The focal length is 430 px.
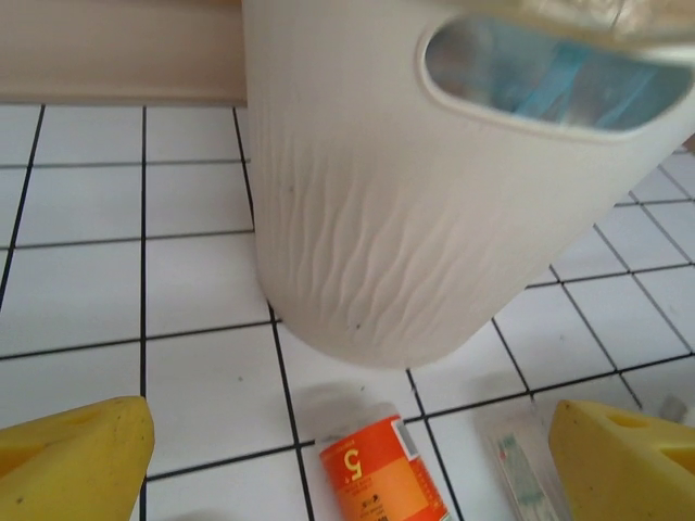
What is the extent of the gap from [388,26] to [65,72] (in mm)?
498

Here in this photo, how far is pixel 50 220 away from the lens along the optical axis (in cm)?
37.2

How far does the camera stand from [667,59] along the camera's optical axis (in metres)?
0.117

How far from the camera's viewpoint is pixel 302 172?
8.08 inches

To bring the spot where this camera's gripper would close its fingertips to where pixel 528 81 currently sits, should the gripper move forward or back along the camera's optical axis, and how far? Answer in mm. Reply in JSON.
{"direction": "forward", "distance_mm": 34}

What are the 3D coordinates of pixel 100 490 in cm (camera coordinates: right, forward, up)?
(-4.4, 7.6, -4.1)

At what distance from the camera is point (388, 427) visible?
0.257 m

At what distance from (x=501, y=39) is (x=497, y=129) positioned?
3.2 cm

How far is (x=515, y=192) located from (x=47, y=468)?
0.528ft

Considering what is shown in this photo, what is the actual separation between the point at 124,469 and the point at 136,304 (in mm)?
285

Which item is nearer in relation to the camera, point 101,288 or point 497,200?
point 497,200

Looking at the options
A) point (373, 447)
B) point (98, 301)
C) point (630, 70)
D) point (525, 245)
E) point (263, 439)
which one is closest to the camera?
point (630, 70)

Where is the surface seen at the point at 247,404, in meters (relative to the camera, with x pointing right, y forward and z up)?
(-0.071, 0.310, -0.102)

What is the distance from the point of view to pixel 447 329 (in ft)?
0.912

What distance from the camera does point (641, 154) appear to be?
15.8cm

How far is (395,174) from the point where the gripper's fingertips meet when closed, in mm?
107

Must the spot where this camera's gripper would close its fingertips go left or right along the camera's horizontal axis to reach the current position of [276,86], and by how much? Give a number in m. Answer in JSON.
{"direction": "left", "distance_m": 0.031}

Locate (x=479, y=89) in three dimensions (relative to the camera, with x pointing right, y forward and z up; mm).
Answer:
(42, 133, 54)

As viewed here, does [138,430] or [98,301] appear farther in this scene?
[98,301]

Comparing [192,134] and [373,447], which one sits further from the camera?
[192,134]

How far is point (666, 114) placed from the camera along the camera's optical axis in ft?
0.473

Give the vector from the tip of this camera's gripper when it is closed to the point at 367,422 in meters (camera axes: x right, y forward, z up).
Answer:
(0.015, 0.224, -0.084)

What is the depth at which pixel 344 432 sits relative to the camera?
0.310 meters

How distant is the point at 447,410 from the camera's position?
13.24 inches

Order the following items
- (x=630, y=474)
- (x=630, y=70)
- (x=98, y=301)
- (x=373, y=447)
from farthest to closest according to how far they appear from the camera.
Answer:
(x=98, y=301) → (x=373, y=447) → (x=630, y=70) → (x=630, y=474)

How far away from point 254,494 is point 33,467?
0.244 meters

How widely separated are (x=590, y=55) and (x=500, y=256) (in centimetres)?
10.2
